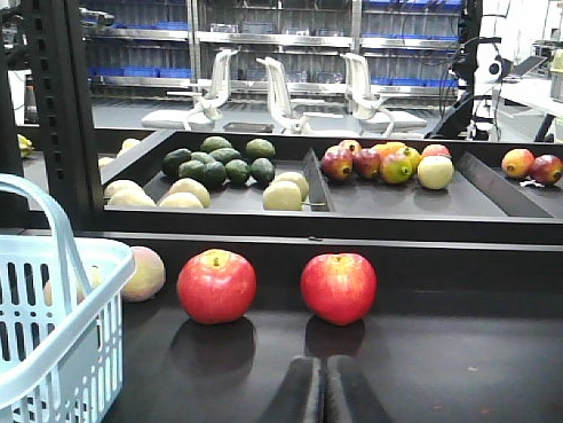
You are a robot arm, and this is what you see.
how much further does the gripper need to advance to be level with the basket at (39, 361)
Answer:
Roughly 21.9 centimetres.
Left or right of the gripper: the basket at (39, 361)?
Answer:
Left for the basket at (39, 361).
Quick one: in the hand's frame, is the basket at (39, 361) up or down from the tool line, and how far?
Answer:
It's 12.2 centimetres down in the gripper's frame.
